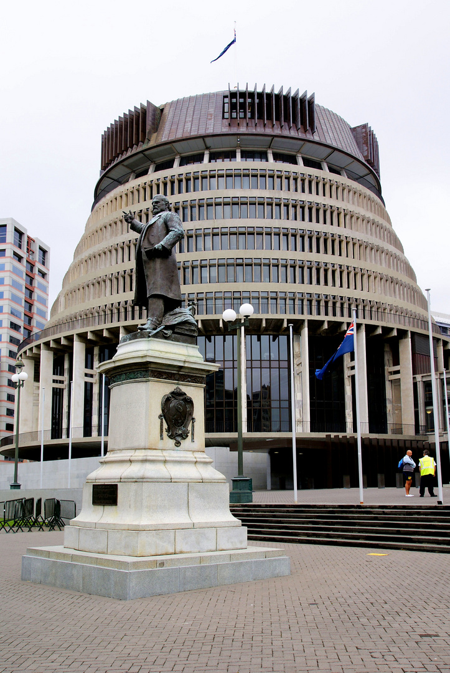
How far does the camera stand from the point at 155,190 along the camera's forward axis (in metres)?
61.1

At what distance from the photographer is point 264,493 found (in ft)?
112

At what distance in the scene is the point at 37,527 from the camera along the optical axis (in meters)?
24.9

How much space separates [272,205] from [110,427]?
49.5m

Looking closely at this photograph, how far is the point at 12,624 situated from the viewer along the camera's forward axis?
311 inches

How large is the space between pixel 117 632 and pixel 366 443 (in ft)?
140

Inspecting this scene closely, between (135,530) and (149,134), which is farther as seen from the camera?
(149,134)

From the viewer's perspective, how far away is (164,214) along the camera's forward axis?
12.8 meters

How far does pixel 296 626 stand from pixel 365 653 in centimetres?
130

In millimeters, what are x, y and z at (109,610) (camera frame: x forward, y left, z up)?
(8336, 1495, -3541)

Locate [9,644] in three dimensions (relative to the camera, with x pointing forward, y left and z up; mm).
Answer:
(7035, 2348, -3348)

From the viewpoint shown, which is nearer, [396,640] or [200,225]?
[396,640]

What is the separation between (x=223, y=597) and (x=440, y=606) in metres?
2.95

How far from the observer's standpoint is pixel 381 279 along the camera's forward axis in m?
60.8

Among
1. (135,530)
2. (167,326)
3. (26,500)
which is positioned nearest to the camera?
(135,530)

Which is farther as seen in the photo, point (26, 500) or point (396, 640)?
point (26, 500)

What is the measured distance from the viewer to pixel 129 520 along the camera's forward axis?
10062 mm

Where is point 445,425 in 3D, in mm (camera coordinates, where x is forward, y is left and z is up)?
(56531, -19354, -7824)

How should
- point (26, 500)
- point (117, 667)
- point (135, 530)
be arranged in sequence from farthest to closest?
point (26, 500) → point (135, 530) → point (117, 667)

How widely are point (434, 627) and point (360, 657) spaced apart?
1.60 meters

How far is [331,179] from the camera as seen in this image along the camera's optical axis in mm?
61406

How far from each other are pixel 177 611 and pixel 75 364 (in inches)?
2050

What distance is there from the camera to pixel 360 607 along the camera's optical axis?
28.0 feet
